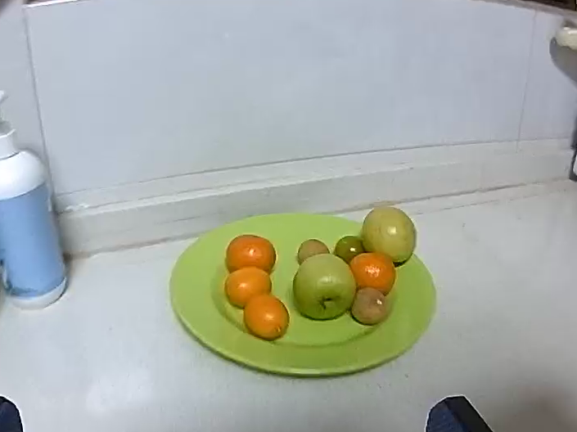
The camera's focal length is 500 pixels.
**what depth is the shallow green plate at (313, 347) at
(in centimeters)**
36.1 centimeters.

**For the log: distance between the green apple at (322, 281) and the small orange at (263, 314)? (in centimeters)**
5.2 centimeters.

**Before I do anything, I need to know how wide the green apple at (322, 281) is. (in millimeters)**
48 millimeters.

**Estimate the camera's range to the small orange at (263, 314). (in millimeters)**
369 millimeters.

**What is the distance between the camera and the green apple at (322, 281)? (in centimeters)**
37.5 centimeters.

